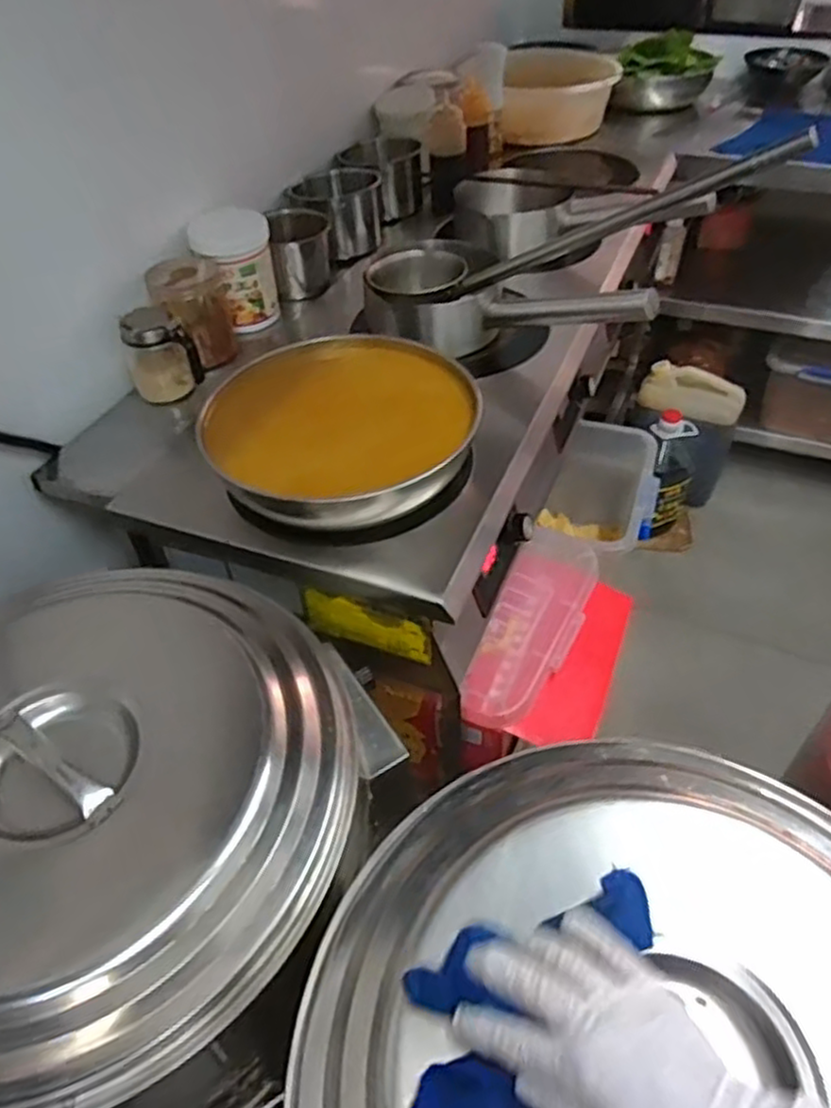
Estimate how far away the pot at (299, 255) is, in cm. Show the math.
Endpoints: (295, 208), (308, 300)
True size ≈ 14.7 cm
Size in the image = √((308 − 295)² + (300 − 208)²) = 93 px
Focal length ≈ 720 px
Distance from the camera = focal length × true size / size in the image = 720 × 14.7 / 93 = 113.8 cm
